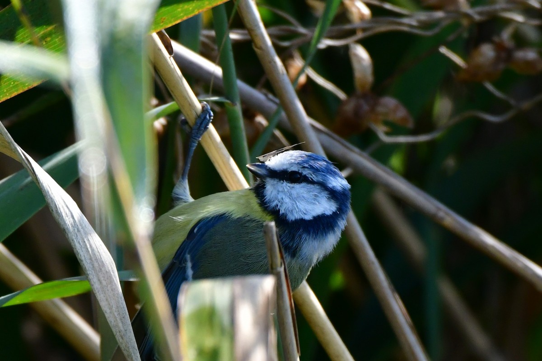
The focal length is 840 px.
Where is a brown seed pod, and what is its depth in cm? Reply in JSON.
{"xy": [369, 113], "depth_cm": 25.9}
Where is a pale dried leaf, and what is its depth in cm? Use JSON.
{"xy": [361, 67], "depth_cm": 26.1}
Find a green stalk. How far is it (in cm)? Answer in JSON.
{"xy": [232, 90], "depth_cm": 22.1}
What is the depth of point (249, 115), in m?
0.258
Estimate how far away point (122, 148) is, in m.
0.133
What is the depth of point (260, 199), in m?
0.241
